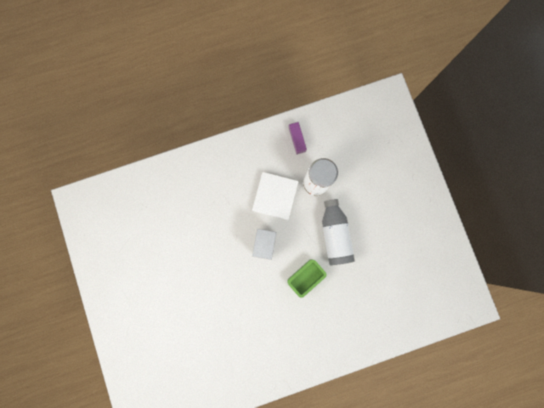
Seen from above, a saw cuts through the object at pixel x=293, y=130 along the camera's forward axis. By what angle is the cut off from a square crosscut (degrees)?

74°

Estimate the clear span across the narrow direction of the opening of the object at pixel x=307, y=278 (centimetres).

3.4 cm

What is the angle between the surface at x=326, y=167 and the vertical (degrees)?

90°

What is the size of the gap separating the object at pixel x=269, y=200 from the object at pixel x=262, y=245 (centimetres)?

3.3 cm

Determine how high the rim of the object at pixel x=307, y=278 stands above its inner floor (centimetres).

2.4 cm

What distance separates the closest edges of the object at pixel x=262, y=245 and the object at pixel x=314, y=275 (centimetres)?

5.4 cm

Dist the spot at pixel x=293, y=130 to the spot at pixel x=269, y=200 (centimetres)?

15.6 cm

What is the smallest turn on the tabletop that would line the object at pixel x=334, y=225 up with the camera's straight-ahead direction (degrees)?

8°

